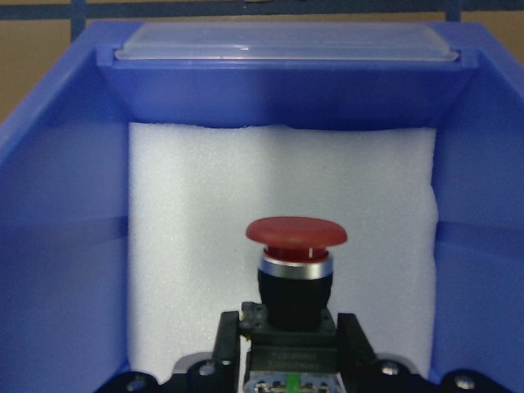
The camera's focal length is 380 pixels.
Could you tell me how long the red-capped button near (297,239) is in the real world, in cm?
Looks like 3.7 cm.
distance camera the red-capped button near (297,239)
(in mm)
Close to 137 mm.
